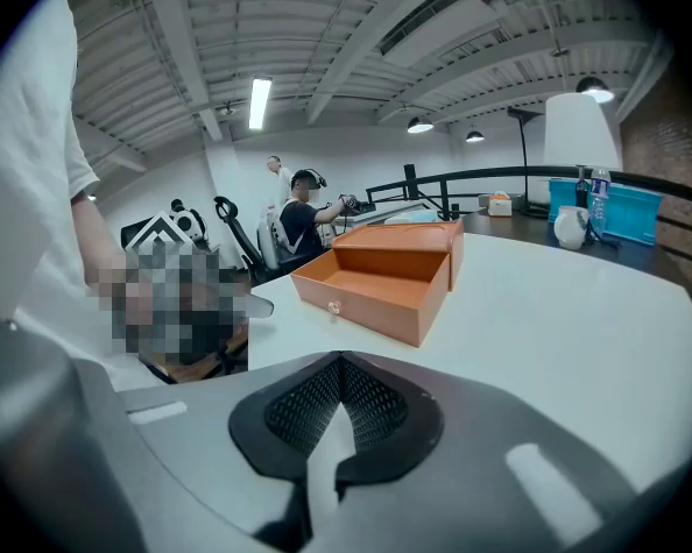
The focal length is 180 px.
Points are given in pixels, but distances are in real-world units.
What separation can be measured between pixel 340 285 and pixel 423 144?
6.38m

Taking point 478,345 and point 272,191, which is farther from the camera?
point 272,191

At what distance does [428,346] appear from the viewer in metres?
0.18

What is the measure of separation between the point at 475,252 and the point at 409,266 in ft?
0.65

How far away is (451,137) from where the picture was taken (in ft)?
16.38

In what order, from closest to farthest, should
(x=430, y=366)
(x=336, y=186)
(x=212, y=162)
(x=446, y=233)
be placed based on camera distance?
(x=430, y=366) → (x=446, y=233) → (x=212, y=162) → (x=336, y=186)

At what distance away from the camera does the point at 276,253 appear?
1292mm

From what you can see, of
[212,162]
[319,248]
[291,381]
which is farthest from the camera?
[212,162]

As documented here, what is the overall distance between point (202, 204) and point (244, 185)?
0.98 m

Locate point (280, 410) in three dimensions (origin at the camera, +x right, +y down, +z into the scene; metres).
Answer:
(-0.030, 0.063, 0.068)

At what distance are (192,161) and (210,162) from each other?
502 millimetres

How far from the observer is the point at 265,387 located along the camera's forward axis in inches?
2.80

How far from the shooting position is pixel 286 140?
10.093ft

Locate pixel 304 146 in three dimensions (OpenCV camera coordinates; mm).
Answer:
(-913, -2927, 3293)

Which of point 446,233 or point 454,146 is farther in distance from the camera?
point 454,146

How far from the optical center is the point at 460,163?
17.252 feet

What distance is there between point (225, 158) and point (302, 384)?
414.8 cm

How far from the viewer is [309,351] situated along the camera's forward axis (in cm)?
21.0

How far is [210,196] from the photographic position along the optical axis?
9.344ft

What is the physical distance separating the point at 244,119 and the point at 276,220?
3428 mm

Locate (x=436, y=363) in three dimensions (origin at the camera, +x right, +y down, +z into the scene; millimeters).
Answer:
(89, 87, 155)

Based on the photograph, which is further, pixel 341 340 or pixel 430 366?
pixel 341 340

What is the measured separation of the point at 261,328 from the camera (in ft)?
0.89
